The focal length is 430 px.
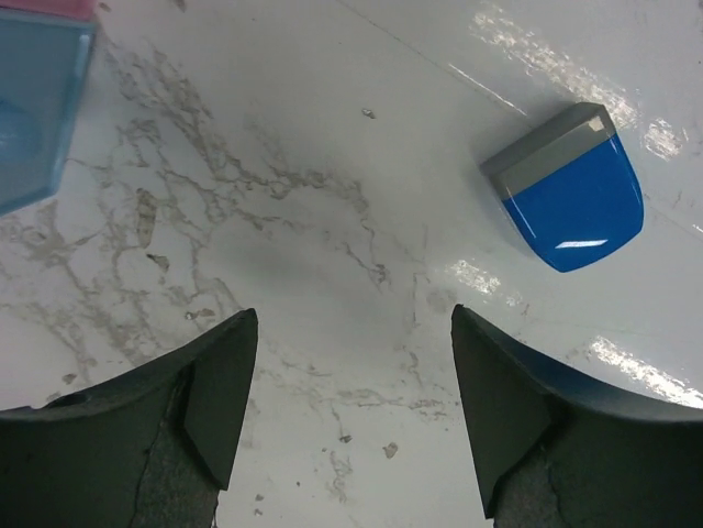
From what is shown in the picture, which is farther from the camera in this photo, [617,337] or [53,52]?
[617,337]

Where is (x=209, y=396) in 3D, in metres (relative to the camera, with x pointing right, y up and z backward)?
(-0.036, -0.031, -0.103)

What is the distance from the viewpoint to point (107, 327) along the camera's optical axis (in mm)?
210

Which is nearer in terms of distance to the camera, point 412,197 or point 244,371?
point 244,371

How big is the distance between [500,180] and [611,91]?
0.181 ft

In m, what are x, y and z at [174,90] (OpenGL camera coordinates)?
(-0.071, 0.068, -0.165)

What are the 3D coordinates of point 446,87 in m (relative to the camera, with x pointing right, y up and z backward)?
(0.033, 0.066, -0.159)

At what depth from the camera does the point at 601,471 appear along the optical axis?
59mm

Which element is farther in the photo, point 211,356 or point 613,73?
point 613,73

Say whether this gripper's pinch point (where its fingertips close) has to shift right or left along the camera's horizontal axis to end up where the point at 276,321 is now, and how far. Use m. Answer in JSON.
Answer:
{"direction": "left", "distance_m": 0.037}

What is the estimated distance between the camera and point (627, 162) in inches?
5.72

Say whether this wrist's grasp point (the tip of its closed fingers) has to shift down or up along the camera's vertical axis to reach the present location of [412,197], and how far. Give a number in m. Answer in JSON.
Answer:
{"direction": "up", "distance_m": 0.046}

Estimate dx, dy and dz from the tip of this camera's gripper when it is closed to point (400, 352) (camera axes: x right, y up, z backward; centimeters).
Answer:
(2.2, -2.3, -5.6)

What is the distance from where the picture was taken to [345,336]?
20.4cm

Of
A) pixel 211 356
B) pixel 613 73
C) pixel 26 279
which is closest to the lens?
pixel 211 356

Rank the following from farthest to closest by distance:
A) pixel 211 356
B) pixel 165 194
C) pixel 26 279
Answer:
pixel 26 279
pixel 165 194
pixel 211 356

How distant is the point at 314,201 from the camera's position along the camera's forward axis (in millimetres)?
179

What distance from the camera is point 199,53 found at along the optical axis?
0.524ft

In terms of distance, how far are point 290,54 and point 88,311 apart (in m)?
0.154

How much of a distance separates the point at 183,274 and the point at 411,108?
123 mm

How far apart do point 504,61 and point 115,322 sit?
0.677 ft

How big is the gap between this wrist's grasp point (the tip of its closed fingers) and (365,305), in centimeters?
4.8

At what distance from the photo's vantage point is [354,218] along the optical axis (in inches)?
7.12

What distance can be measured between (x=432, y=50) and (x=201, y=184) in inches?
4.13

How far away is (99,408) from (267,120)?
4.99 inches

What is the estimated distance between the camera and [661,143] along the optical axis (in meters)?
0.162

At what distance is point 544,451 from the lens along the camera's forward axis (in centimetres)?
7.7
